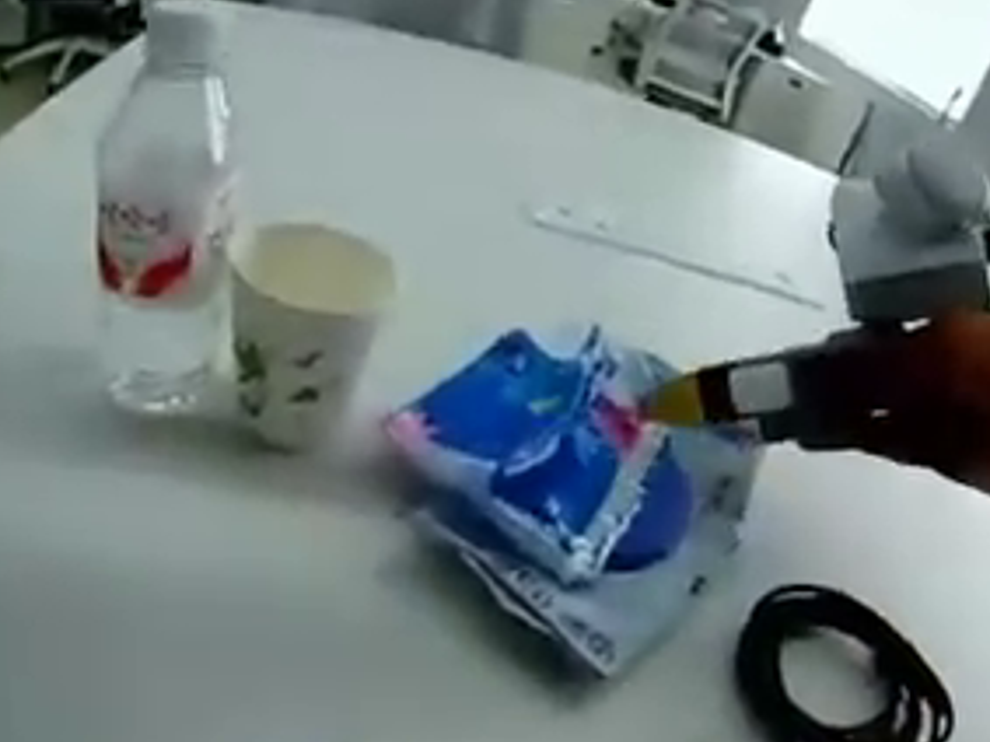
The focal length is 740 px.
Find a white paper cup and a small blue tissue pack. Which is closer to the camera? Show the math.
White paper cup: pixel (313, 369), depth ≈ 27.9 cm
Small blue tissue pack: pixel (592, 516), depth ≈ 31.8 cm
Compare the depths: 27.9 < 31.8
Answer: white paper cup
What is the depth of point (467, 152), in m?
0.646
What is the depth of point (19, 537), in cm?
23.1
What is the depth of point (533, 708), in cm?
25.9
